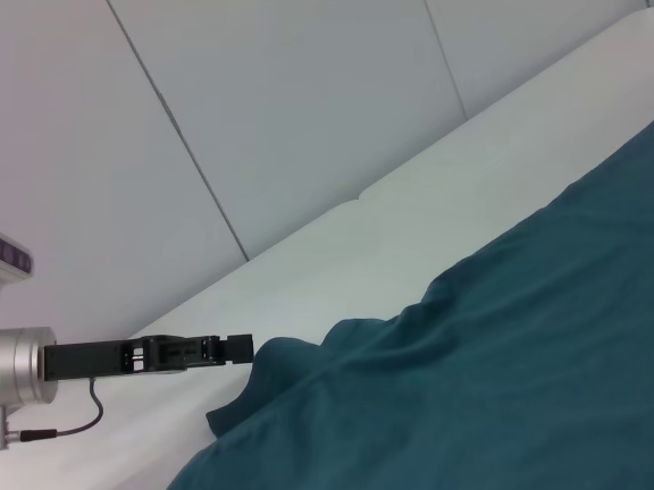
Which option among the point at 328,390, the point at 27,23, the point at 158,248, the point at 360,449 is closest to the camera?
the point at 360,449

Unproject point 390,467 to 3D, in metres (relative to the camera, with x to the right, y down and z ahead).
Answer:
(0.038, 0.135, 0.420)

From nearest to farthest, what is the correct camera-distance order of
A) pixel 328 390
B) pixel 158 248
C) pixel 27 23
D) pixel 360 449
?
1. pixel 360 449
2. pixel 328 390
3. pixel 27 23
4. pixel 158 248

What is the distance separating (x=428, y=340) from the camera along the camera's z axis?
1.643 ft

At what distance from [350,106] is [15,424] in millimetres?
546

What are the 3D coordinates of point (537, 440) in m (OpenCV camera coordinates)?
(0.118, 0.110, 0.389)

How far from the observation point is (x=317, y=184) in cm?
90.9

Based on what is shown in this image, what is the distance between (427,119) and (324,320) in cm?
43.1

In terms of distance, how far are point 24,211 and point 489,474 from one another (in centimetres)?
59.0

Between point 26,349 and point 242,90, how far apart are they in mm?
471

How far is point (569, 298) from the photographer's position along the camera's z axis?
1.614ft

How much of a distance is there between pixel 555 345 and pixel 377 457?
13.8cm

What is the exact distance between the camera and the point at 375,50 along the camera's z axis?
90.5cm

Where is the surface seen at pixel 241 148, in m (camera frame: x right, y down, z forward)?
(-0.107, -0.121, 0.855)

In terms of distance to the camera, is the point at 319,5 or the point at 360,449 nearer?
the point at 360,449

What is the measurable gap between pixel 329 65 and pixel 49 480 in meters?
0.57

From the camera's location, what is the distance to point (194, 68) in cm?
81.1

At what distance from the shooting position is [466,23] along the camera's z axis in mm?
957

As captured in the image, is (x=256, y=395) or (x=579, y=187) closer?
(x=256, y=395)

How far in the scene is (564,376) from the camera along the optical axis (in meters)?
0.42

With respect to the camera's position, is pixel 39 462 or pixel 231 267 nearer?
pixel 39 462

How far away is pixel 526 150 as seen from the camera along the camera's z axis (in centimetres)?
78.1

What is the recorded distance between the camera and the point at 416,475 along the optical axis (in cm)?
40.5
